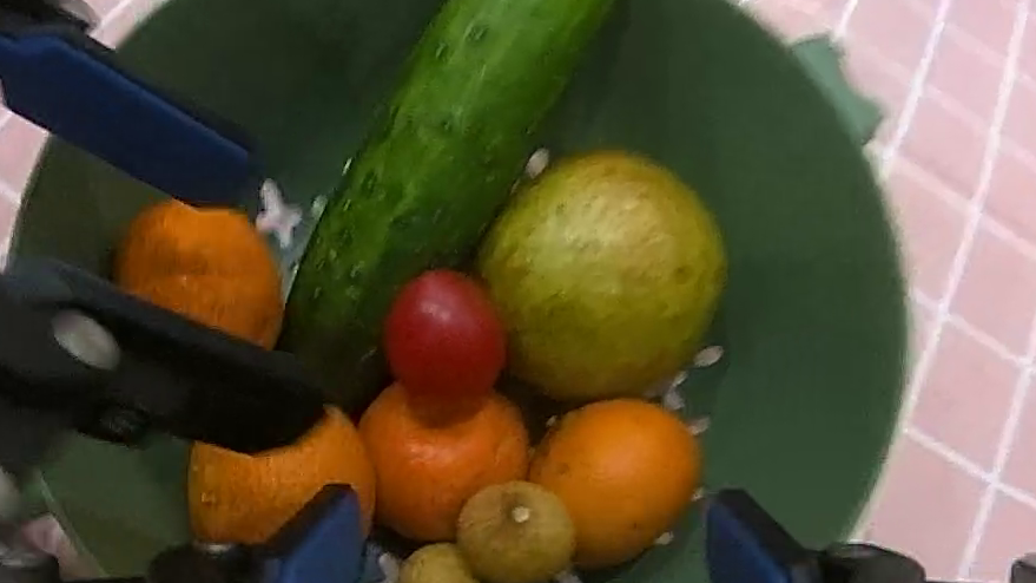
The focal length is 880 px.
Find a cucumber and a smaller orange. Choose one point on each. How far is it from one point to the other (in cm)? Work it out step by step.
Cucumber: pixel (441, 158), depth ≈ 19.6 cm
Smaller orange: pixel (618, 462), depth ≈ 19.4 cm
Difference across the image ≈ 7.9 cm
Depth difference = 19.6 - 19.4 = 0.2 cm
Total distance = √(difference across the image² + depth difference²) = √(7.9² + 0.2²) = 7.9 cm
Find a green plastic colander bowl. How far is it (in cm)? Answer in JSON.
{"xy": [297, 35], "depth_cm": 22.3}
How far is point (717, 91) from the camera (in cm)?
21.1
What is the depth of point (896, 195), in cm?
27.5
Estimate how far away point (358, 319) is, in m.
0.20
